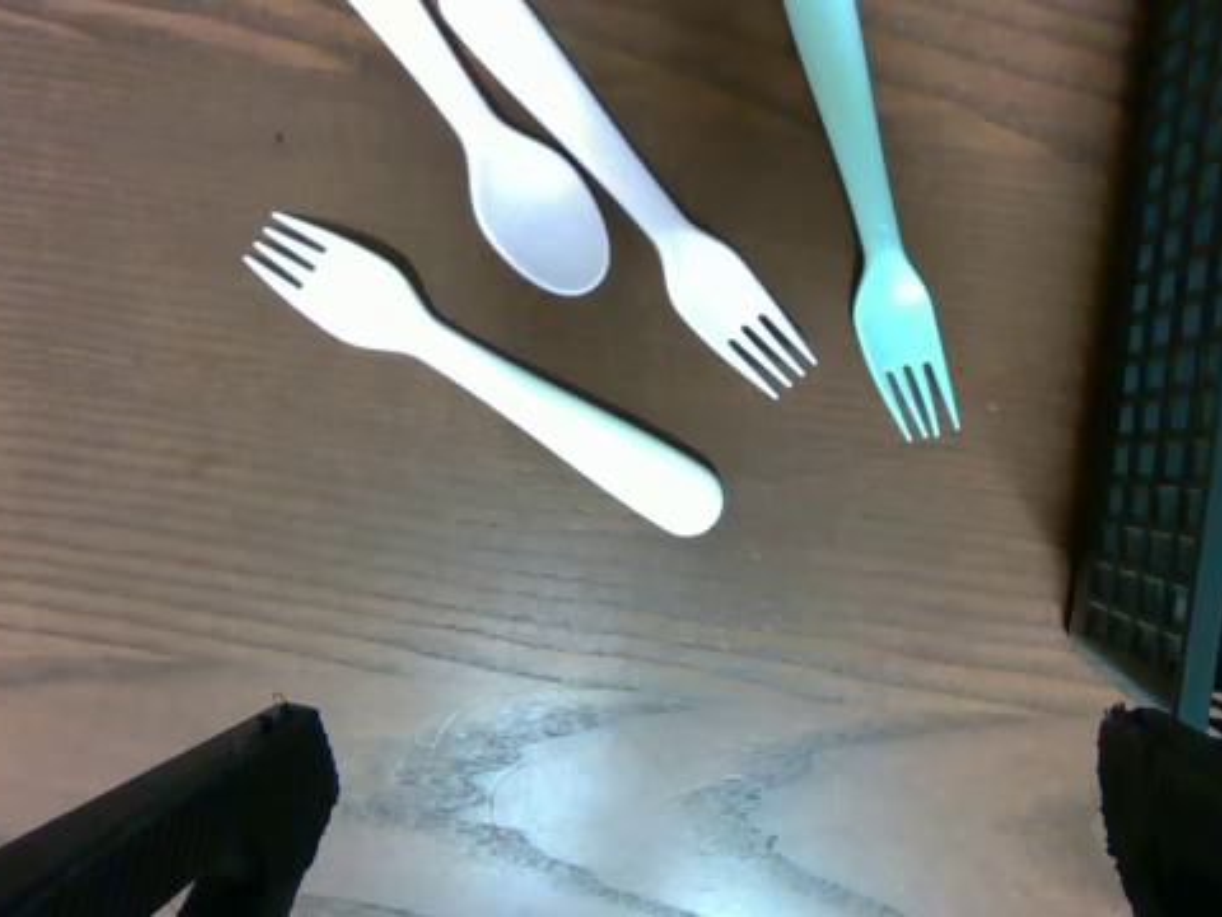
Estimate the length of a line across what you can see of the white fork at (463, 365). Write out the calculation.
True span ≈ 15.8 cm
Opposite edges: (266, 238), (711, 524)
Span in the image = √((711 - 266)² + (524 - 238)²) = 529 px
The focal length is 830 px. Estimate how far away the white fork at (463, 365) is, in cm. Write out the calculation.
Distance from the camera = focal length × true span / span in the image = 830 × 15.8 / 529 = 24.8 cm
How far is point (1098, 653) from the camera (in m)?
0.24
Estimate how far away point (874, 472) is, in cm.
26.2
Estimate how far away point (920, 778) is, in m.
0.26
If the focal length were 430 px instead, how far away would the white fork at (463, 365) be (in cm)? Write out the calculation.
Distance from the camera = focal length × true span / span in the image = 430 × 15.8 / 529 = 12.8 cm
